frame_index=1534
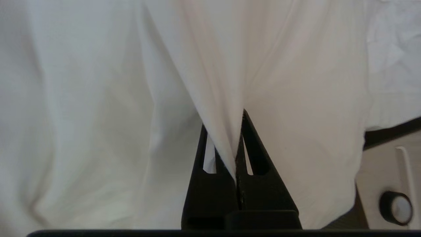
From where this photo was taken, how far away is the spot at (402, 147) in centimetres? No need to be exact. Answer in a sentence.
The range from the camera to the spot at (402, 147) is 42 centimetres.

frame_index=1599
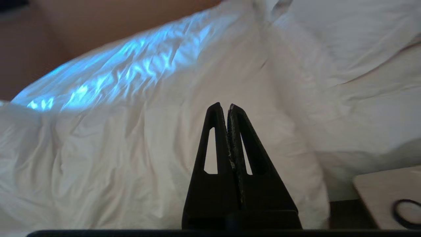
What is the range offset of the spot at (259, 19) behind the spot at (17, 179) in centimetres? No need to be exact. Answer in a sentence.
Measured from the camera, the spot at (259, 19) sits behind the spot at (17, 179) by 54 centimetres.

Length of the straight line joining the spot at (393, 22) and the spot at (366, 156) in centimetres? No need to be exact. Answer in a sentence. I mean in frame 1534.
A straight line from the spot at (393, 22) to the spot at (366, 156) would be 23 centimetres long.

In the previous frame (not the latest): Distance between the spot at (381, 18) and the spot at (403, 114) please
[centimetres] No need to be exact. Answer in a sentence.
Taking depth into account, the spot at (381, 18) and the spot at (403, 114) are 20 centimetres apart.

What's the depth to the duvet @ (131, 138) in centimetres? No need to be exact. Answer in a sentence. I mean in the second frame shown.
Relative to the camera, the duvet @ (131, 138) sits at a depth of 69 centimetres.

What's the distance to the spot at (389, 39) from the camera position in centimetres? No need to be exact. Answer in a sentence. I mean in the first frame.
In camera coordinates, the spot at (389, 39) has a depth of 33 centimetres.

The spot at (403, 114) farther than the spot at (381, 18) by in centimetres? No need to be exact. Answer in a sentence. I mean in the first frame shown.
The spot at (403, 114) sits deeper in the scene than the spot at (381, 18), by 8 centimetres.

